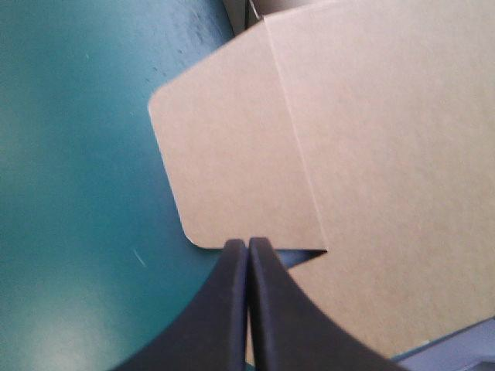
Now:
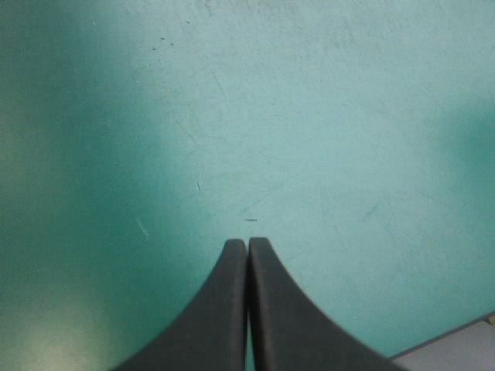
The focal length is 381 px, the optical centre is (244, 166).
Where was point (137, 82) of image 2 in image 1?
[131, 114]
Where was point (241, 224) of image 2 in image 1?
hidden
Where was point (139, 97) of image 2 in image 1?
[134, 129]
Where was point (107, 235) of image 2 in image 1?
[106, 266]
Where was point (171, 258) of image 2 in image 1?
[167, 287]
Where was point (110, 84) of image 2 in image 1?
[106, 117]
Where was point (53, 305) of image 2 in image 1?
[58, 335]
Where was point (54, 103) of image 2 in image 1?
[52, 137]
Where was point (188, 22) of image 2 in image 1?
[179, 51]
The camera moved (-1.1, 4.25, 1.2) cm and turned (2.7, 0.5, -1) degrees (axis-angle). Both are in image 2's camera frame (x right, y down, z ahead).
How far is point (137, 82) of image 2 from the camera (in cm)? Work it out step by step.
Same point in image 1: (131, 114)
Lens distortion: small
With the camera's turn undone = (131, 114) rotated by (-2.7, -0.5, 1) degrees = (129, 130)
Parallax in y = 130 − 82 = 48 px
Pixels from centre = 130 − 166 = -36 px
Depth = (focal length × move down − pixels from centre × move ahead) / parallax = (381 × 4.25 − (-36) × 1.2) / 48 = (1619.25 − (-43.2)) / 48 = 1662.45 / 48 = 34.6 cm
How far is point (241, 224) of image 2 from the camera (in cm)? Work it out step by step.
Same point in image 1: hidden, so can't triangulate
Estimated depth ≈ 31.2 cm
